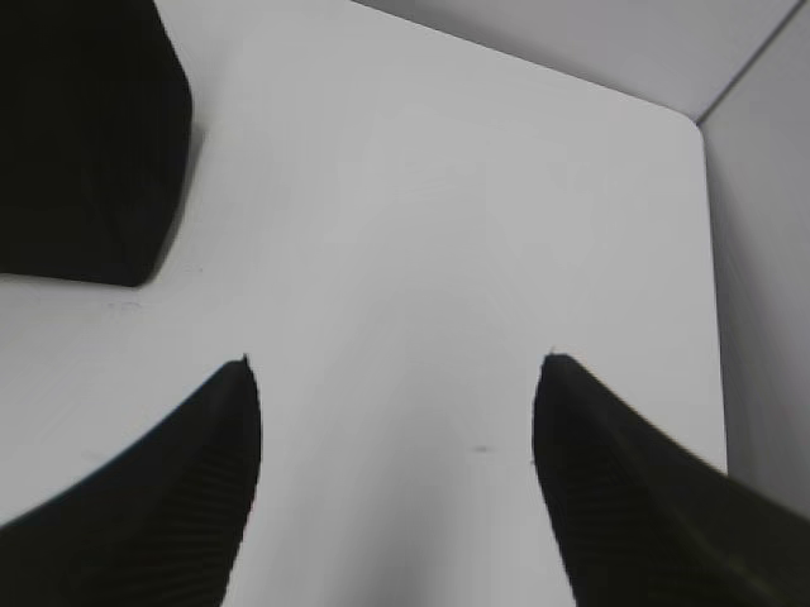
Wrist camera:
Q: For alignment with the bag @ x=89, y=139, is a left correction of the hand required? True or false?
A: true
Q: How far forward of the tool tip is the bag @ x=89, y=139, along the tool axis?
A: Close to 23 centimetres.
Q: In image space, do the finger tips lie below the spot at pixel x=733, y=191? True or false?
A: True.
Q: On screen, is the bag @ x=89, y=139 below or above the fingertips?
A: In the picture, the bag @ x=89, y=139 is above the fingertips.
